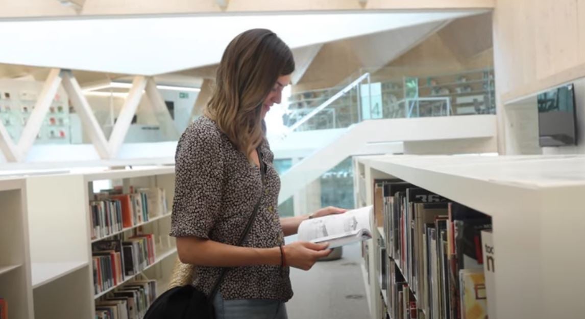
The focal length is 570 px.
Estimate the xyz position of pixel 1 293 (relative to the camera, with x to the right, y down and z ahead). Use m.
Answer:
(-1.64, 0.76, 3.19)

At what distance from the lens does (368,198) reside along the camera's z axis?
4.07 metres

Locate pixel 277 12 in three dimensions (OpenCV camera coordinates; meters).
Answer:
(-0.24, -2.46, 9.45)

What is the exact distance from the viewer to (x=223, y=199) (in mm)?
1595

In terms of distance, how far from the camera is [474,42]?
14.6m

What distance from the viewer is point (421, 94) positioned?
11.6 metres

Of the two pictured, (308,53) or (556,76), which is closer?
(556,76)

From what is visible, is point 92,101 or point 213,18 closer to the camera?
point 213,18

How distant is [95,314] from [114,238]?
1.01m

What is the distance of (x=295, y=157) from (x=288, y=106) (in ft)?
3.82

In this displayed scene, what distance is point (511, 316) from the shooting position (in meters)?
0.85

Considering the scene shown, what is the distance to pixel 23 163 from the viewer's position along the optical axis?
12.3 metres

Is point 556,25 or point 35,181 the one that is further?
point 556,25

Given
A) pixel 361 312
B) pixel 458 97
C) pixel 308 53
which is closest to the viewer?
pixel 361 312

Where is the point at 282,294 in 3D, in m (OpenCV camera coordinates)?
(-0.03, 0.40, 1.68)

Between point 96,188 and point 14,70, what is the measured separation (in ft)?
32.1

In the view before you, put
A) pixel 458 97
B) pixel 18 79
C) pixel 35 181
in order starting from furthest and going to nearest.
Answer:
1. pixel 18 79
2. pixel 458 97
3. pixel 35 181

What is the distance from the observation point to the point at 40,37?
1188cm

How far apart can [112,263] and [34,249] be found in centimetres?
72

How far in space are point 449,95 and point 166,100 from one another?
9.18 m

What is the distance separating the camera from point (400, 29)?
583 inches

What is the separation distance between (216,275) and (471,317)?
2.37ft

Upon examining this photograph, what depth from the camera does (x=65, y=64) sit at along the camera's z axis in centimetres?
1296
